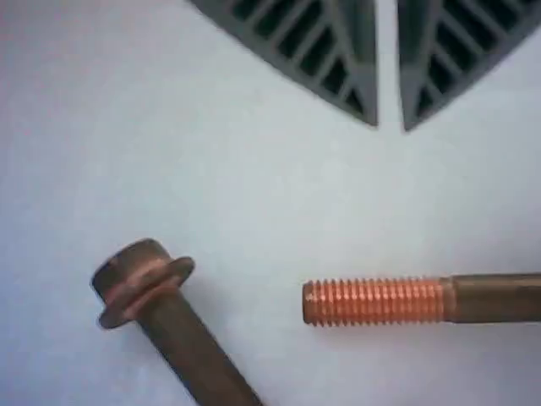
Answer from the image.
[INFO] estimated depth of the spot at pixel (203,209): 19 cm
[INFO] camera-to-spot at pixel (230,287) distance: 21 cm
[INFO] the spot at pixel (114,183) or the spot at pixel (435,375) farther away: the spot at pixel (435,375)
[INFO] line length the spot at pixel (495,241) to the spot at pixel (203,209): 15 cm
